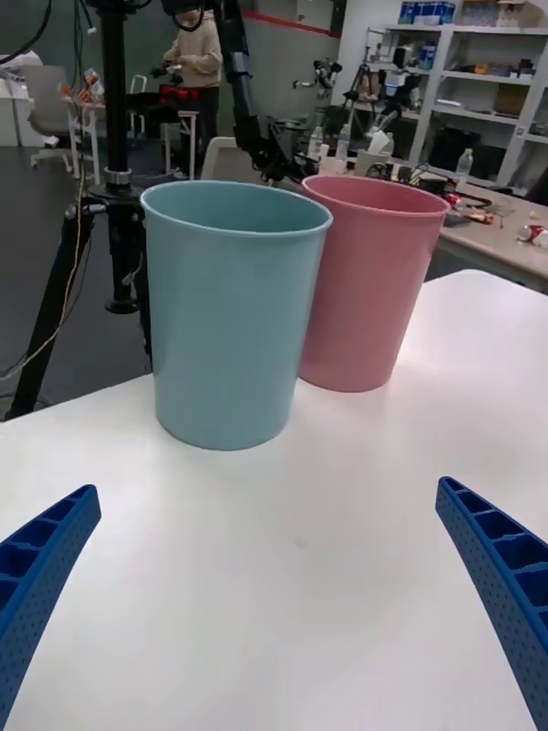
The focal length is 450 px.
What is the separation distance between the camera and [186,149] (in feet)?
17.39

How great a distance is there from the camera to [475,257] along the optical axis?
152.7cm

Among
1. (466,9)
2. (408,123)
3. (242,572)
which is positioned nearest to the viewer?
(242,572)

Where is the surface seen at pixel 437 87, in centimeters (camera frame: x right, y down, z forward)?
(238.4, -403.5, 638.4)

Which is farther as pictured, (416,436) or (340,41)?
(340,41)

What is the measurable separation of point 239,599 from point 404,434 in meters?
0.26

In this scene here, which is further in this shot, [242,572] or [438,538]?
[438,538]

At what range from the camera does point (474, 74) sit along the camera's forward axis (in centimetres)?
600.0

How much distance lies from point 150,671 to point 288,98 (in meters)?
8.27

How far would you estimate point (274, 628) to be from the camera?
0.31 meters

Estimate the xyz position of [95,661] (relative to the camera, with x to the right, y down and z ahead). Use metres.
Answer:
(-0.111, 0.184, 0.278)

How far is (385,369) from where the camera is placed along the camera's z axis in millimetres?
560

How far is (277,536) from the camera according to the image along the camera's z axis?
370mm

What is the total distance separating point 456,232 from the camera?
1636mm

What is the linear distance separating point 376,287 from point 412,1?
794.0 cm

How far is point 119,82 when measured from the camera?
0.67m

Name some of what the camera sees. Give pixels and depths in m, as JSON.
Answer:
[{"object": "pink bin", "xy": [371, 286], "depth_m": 0.470}, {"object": "light blue bin", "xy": [227, 308], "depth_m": 0.355}]

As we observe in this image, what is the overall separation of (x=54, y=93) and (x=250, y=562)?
5.98 metres
